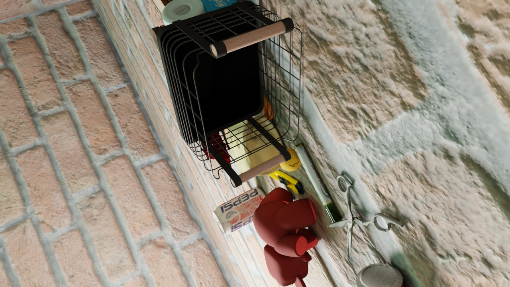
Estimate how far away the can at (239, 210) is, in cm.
94.5
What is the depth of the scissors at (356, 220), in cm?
53.3
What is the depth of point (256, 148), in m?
0.688
